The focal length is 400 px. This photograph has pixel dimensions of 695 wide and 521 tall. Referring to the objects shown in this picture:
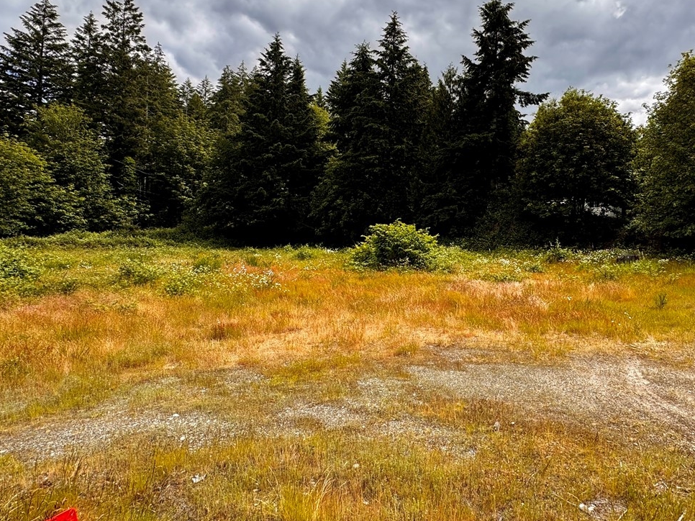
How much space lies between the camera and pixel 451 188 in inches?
1029

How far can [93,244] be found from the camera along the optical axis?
3038 cm

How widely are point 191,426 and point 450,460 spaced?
3.30m

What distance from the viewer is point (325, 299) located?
12.4 meters

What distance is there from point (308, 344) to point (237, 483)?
4.64 m

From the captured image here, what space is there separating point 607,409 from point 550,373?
4.68 ft

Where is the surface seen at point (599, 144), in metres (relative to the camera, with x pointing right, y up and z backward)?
(15.45, 7.07, -20.69)

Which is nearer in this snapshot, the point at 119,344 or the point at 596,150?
the point at 119,344

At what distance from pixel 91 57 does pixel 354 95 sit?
2949cm

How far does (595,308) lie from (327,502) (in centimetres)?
906

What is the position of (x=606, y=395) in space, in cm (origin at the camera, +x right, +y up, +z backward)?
(394, -202, -545)

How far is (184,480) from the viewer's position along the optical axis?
15.0 ft

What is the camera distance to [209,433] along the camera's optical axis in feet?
18.1

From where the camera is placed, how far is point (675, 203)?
17038 mm

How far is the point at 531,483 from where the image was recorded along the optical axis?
376cm

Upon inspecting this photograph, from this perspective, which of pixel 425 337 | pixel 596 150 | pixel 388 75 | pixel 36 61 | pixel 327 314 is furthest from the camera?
pixel 36 61

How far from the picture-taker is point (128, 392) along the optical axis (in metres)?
7.06

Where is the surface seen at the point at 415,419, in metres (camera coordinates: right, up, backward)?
(1.01, -2.05, -5.37)

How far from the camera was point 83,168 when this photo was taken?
37.8m

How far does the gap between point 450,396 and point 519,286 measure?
848 cm

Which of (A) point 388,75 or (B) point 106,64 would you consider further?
(B) point 106,64

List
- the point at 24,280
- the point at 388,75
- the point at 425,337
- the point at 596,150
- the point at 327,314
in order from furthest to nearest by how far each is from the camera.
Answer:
the point at 388,75, the point at 596,150, the point at 24,280, the point at 327,314, the point at 425,337

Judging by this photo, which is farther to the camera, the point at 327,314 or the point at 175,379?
the point at 327,314
